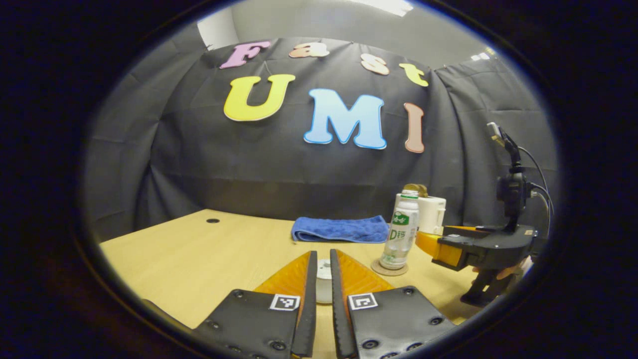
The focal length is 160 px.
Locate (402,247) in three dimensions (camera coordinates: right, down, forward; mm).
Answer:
(182, 164, 283)

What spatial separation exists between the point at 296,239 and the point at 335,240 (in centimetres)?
13.3

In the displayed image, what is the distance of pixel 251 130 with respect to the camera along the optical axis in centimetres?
65.1

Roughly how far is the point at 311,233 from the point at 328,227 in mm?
78

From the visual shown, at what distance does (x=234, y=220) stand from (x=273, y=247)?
11.42 inches

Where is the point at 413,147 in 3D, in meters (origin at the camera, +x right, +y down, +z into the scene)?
(0.486, -0.198, 0.691)

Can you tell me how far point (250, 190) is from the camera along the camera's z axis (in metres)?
0.658

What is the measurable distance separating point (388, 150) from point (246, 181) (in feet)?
2.211

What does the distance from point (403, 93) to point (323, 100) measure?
1.621 feet

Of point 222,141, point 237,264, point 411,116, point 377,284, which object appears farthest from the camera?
point 411,116

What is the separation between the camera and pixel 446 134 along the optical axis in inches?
26.21

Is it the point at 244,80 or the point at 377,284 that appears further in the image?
the point at 244,80

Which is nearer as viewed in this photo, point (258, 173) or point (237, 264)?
point (237, 264)

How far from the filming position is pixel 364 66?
27.29 inches

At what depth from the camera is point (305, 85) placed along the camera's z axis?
2.234ft

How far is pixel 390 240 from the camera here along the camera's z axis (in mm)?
305

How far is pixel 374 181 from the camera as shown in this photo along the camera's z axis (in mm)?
694

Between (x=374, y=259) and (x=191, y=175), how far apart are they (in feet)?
2.862

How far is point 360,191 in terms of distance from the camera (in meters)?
0.692

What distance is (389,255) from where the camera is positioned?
0.301 m

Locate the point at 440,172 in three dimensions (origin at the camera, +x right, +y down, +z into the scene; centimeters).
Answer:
(67.2, -5.4, 68.9)

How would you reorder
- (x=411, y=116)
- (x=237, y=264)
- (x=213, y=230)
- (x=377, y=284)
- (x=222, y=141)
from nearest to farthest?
(x=377, y=284) < (x=237, y=264) < (x=213, y=230) < (x=222, y=141) < (x=411, y=116)

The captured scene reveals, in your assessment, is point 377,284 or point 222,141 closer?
point 377,284
